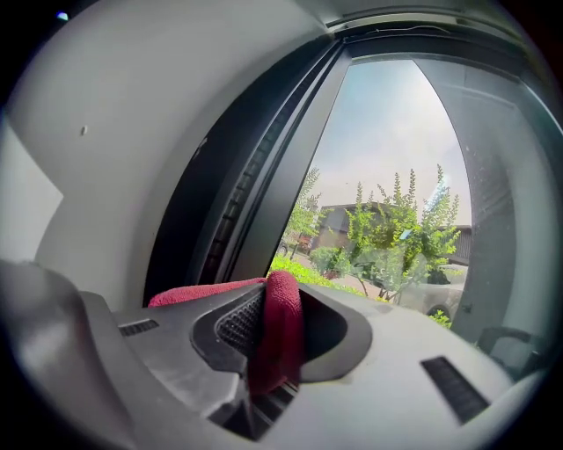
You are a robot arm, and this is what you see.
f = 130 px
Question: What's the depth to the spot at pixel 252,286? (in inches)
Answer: Around 3.7 inches.

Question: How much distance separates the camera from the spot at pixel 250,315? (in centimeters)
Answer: Around 7.4 centimeters.

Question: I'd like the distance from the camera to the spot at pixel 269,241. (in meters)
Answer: Around 0.155 meters.

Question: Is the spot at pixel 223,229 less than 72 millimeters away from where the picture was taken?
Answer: No.

